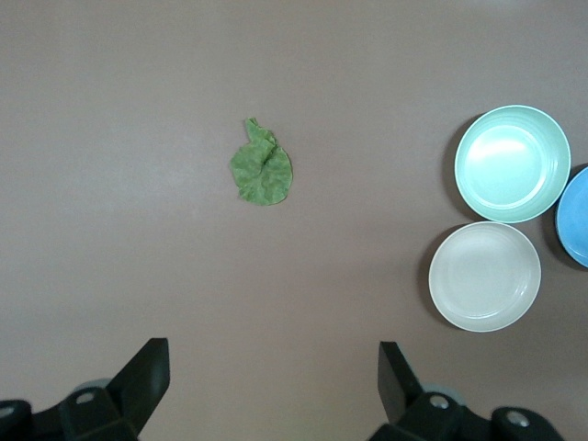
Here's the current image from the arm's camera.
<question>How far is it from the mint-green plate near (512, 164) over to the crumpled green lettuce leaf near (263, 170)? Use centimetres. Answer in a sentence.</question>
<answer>Taking depth into account, the mint-green plate near (512, 164) and the crumpled green lettuce leaf near (263, 170) are 43.5 centimetres apart.</answer>
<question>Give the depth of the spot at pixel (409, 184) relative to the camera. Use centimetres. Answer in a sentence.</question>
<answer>Measured from the camera, the spot at pixel (409, 184) is 62.7 centimetres away.</answer>
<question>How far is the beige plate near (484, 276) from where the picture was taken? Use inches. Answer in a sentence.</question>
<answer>From where the picture was taken, the beige plate near (484, 276) is about 25.2 inches away.</answer>
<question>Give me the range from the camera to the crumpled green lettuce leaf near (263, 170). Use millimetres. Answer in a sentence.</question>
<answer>The distance between the lens and the crumpled green lettuce leaf near (263, 170) is 615 millimetres.</answer>
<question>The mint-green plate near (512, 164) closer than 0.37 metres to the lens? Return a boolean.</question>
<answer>False</answer>
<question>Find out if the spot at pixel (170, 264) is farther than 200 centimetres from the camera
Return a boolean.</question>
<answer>False</answer>
